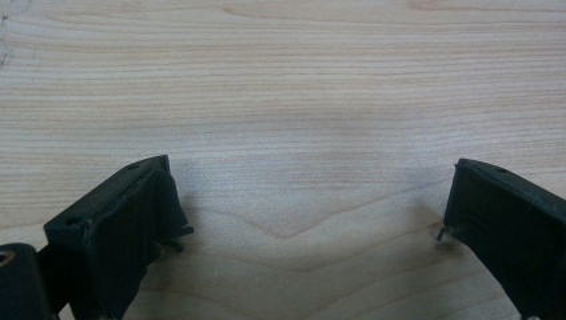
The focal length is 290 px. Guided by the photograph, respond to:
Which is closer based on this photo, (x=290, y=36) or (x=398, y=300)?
(x=398, y=300)

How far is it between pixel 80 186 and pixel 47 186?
0.013 metres

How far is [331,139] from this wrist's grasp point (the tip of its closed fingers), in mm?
19

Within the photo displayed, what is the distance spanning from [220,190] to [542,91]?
145 millimetres

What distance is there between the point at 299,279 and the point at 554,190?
104 millimetres

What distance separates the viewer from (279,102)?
12.3 cm

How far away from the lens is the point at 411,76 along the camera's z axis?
12.9 centimetres

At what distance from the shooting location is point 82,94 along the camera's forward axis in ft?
0.406

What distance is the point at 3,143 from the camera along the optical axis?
0.375 feet

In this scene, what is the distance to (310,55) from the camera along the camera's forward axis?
0.133 meters

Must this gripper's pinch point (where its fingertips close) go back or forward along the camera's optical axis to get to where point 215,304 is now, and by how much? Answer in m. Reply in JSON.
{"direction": "back", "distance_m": 0.020}

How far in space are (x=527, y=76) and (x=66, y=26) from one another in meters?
0.218

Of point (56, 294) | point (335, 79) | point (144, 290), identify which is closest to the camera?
point (56, 294)

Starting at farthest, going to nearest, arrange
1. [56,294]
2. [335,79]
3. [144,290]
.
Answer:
[335,79] → [144,290] → [56,294]

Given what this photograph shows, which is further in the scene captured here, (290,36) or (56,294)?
(290,36)

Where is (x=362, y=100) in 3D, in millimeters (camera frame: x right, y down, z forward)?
(34, -26, 124)

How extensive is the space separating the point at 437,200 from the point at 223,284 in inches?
3.26

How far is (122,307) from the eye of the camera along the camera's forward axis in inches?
2.61

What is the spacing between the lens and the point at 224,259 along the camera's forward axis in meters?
0.099

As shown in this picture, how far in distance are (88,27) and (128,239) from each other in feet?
0.404

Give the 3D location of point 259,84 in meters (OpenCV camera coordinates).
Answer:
(-0.010, -0.033, 0.127)

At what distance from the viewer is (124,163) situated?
112 millimetres

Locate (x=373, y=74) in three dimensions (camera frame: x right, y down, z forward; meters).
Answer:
(0.040, -0.039, 0.130)

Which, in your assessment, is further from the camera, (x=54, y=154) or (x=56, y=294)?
(x=54, y=154)

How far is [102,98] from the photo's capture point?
0.404 feet

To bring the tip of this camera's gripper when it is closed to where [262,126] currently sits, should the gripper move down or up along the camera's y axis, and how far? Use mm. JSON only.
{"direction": "up", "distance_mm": 21}

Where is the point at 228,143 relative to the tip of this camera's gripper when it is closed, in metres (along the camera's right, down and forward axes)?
(-0.031, -0.014, 0.002)
